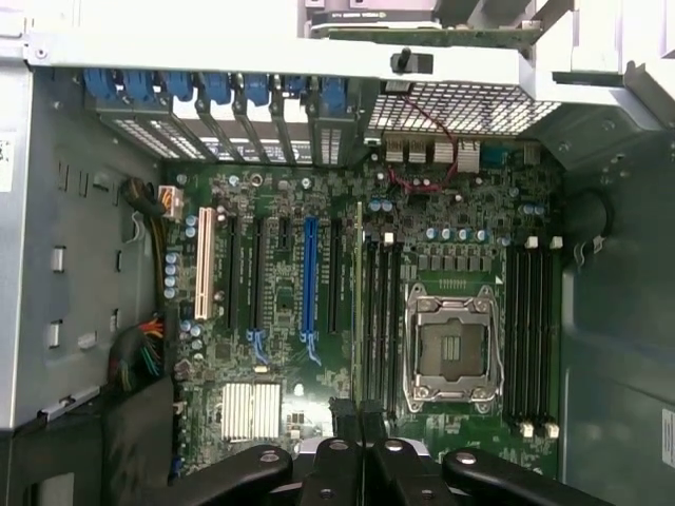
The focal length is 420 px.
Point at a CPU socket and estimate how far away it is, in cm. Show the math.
Pixel: (450, 345)
Opposite edges: (452, 297), (452, 401)
Size in the image = 401 - 297 = 104 px
Physical size: about 8.2 cm
Depth = focal length * physical size / size in the image = 420 * 8.2 / 104 = 33.1 cm
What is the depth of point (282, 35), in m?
0.355
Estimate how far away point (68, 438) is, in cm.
19.9
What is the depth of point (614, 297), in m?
0.282
